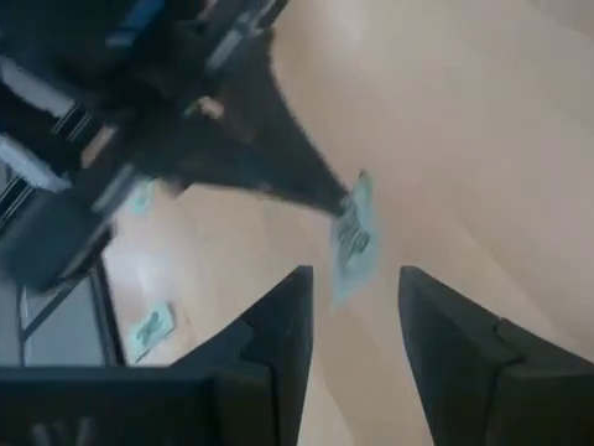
At what distance from the camera does the spot at (438, 193) appear?
A: 0.275 m
B: 0.130 m
C: 0.189 m
D: 0.089 m
Answer:
A: 0.275 m
If I'm looking through this camera, how far away is the spot at (259, 53)?
A: 0.078 m
B: 0.167 m
Answer:
B: 0.167 m
Say which is more distant from the camera: the spot at (446, 213) or the spot at (425, 333).
A: the spot at (446, 213)
B: the spot at (425, 333)
Answer:
A: the spot at (446, 213)
As seen in the photo, which lies farther from the camera: the spot at (234, 262) or the spot at (514, 357)?
A: the spot at (514, 357)
B: the spot at (234, 262)
Answer:
B: the spot at (234, 262)
Work out how far the spot at (172, 257) is from the camera's viewpoint.
A: 0.946 m
B: 0.278 m
C: 0.418 m
D: 0.629 m
Answer:
C: 0.418 m
